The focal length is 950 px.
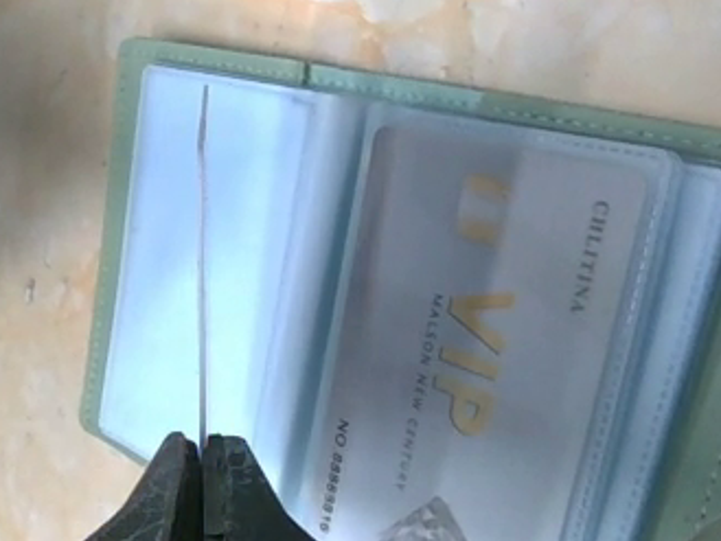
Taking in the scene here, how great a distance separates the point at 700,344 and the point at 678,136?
0.03 metres

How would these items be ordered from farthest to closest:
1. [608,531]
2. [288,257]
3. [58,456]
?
1. [58,456]
2. [288,257]
3. [608,531]

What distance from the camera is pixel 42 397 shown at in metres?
0.28

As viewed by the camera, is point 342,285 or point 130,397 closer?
point 342,285

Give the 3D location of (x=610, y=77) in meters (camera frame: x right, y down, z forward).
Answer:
(0.041, -0.032, 0.165)

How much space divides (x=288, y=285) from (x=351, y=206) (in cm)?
2.4

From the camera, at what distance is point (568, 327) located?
6.22 inches

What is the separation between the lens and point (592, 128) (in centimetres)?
16.3

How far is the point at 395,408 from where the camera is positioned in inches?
7.16

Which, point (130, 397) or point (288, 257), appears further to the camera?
point (130, 397)

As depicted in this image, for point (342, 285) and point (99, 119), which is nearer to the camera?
point (342, 285)

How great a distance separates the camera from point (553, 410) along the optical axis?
160 mm

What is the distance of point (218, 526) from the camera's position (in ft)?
0.33

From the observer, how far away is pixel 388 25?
194mm

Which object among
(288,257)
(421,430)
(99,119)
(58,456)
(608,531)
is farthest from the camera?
(58,456)

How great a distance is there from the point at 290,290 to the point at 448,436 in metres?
0.05

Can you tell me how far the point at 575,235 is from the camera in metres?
0.16

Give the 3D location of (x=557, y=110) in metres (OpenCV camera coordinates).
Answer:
(0.033, -0.027, 0.169)

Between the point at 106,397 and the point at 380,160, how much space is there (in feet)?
0.35

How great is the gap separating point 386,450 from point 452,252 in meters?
0.04

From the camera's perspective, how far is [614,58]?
0.541ft

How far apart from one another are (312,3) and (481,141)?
0.06 metres

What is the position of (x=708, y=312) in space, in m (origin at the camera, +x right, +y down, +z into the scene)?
(0.050, 0.006, 0.147)
